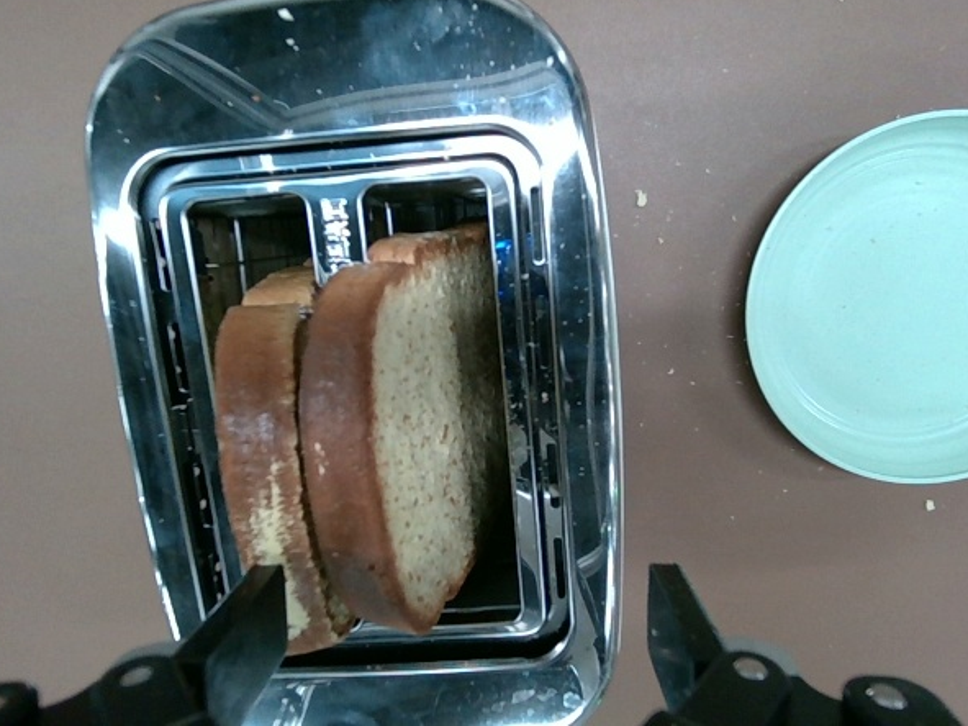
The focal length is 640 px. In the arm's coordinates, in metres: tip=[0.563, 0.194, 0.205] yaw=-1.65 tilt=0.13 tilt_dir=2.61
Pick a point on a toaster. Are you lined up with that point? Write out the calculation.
Toaster: at (279, 128)
Going straight down, the gripper lands at: (480, 522)
Error right in the picture: about -0.053 m
Error up in the picture: about 0.117 m
Picture right, in the arm's axes = (cos(yaw), sin(yaw)) = (cos(-1.65), sin(-1.65)) = (-0.079, -0.997)
Picture up, in the arm's axes = (-sin(yaw), cos(yaw)) = (0.997, -0.079)
Move = error right * picture right + error up * picture up = -0.053 * (-0.079, -0.997) + 0.117 * (0.997, -0.079) = (0.121, 0.044) m
Goal = tip + move = (0.563, 0.194) + (0.121, 0.044) = (0.684, 0.238) m
Length of the move = sqrt(0.121^2 + 0.044^2) = 0.129 m
Lined up (within 0.02 m)? 0.129 >= 0.02, so no
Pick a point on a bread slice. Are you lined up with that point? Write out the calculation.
Bread slice: at (402, 381)
Going straight down, the gripper lands at: (480, 522)
Error right in the picture: about -0.016 m
Error up in the picture: about 0.052 m
Picture right, in the arm's axes = (cos(yaw), sin(yaw)) = (cos(-1.65), sin(-1.65)) = (-0.079, -0.997)
Picture up, in the arm's axes = (-sin(yaw), cos(yaw)) = (0.997, -0.079)
Move = error right * picture right + error up * picture up = -0.016 * (-0.079, -0.997) + 0.052 * (0.997, -0.079) = (0.053, 0.012) m
Goal = tip + move = (0.563, 0.194) + (0.053, 0.012) = (0.616, 0.206) m
Length of the move = sqrt(0.053^2 + 0.012^2) = 0.054 m
Lined up (within 0.02 m)? 0.054 >= 0.02, so no
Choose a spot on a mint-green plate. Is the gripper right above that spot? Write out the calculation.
Mint-green plate: at (886, 292)
Going straight down, the gripper lands at: (480, 522)
Error right in the picture: about 0.210 m
Error up in the picture: about 0.046 m
Picture right, in the arm's axes = (cos(yaw), sin(yaw)) = (cos(-1.65), sin(-1.65)) = (-0.079, -0.997)
Picture up, in the arm's axes = (-sin(yaw), cos(yaw)) = (0.997, -0.079)
Move = error right * picture right + error up * picture up = 0.210 * (-0.079, -0.997) + 0.046 * (0.997, -0.079) = (0.029, -0.213) m
Goal = tip + move = (0.563, 0.194) + (0.029, -0.213) = (0.592, -0.019) m
Length of the move = sqrt(0.029^2 + (-0.213)^2) = 0.215 m
Lined up (within 0.02 m)? 0.215 >= 0.02, so no
